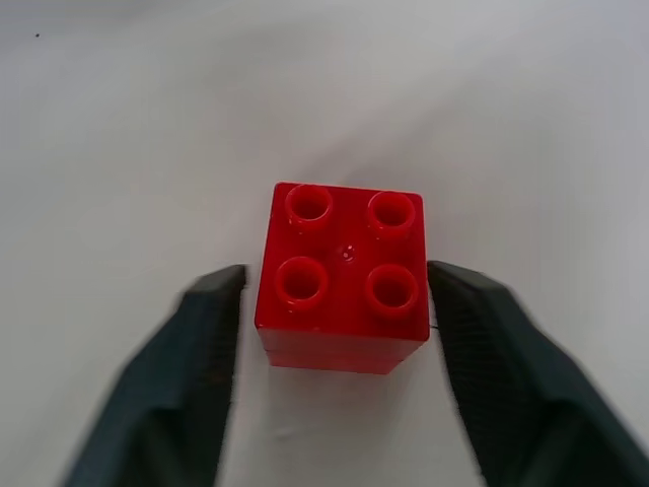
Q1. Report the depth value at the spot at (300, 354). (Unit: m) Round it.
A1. 0.10 m

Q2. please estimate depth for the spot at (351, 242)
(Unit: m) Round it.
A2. 0.09 m

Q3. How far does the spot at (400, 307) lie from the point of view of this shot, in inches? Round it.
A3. 3 in

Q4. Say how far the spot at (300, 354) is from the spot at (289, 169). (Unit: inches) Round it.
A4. 3 in

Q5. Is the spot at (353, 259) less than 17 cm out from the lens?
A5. Yes

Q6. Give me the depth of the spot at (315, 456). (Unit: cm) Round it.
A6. 10 cm

